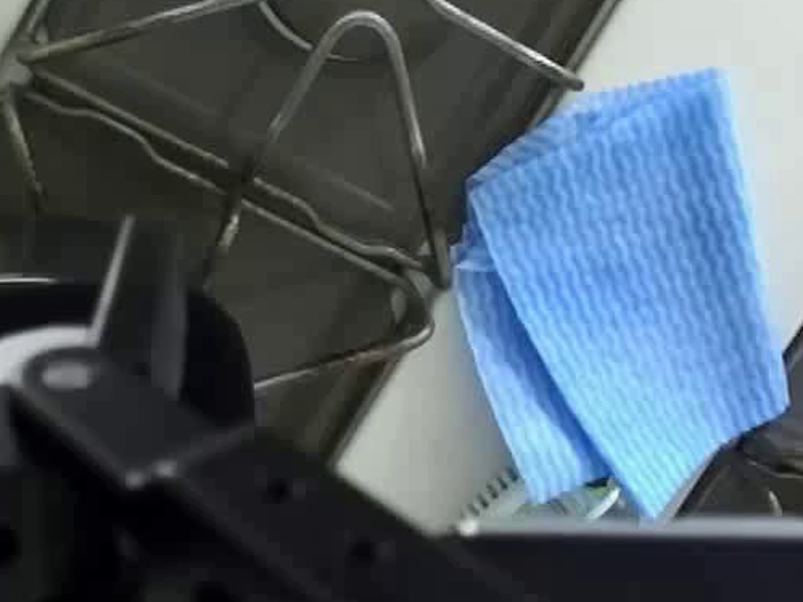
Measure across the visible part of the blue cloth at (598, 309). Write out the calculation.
Real size ≈ 13.8 cm
Edges: (469, 336), (759, 276)
Size in the image = √((759 - 469)² + (336 - 276)²) = 296 px
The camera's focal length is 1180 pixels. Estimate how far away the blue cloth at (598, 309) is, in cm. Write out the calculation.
Depth = focal length × real size / size in the image = 1180 × 13.8 / 296 = 55.0 cm
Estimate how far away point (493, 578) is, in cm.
7.8
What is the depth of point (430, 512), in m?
0.562
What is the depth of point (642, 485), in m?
0.518
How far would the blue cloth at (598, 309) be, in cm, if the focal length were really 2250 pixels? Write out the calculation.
Depth = focal length × real size / size in the image = 2250 × 13.8 / 296 = 104.9 cm
